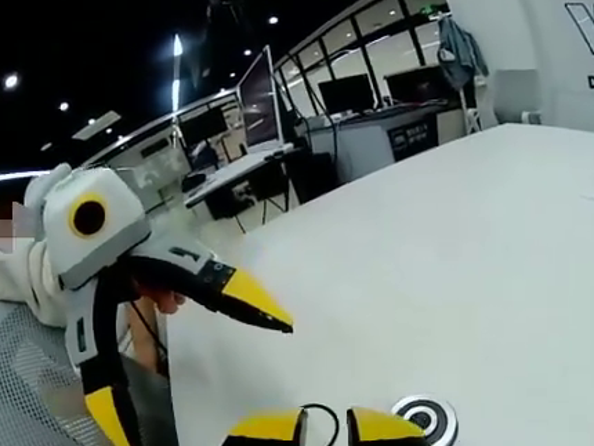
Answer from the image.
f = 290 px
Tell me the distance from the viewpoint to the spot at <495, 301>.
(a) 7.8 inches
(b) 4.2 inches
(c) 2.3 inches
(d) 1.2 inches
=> a
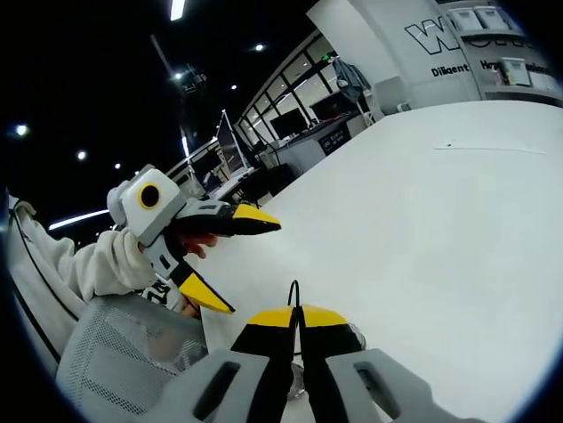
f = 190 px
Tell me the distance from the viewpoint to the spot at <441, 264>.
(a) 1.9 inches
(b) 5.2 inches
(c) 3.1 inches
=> b
